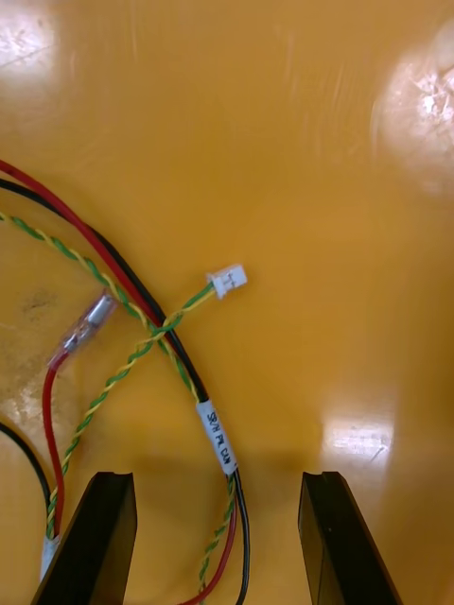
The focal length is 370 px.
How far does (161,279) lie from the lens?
9.0 cm

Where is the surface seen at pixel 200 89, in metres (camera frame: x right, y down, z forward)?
(-0.004, -0.044, 0.076)

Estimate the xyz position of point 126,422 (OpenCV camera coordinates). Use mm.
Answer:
(-26, 34, 105)

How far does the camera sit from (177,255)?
0.290 ft

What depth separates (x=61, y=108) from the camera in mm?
78

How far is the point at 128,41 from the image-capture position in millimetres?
74

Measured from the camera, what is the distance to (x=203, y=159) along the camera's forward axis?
81mm

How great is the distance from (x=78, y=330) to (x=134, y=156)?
0.04 meters

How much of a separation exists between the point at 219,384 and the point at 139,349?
2.3 cm

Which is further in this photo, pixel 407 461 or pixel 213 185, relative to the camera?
pixel 407 461

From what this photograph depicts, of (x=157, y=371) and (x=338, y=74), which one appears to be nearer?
(x=338, y=74)

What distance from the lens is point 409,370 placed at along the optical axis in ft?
0.32

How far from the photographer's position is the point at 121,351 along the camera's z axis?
9.6 cm

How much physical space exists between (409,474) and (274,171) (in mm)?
96

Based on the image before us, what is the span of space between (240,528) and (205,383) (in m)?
0.06

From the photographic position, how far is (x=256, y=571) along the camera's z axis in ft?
0.41

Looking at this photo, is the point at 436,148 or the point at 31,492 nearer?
the point at 436,148
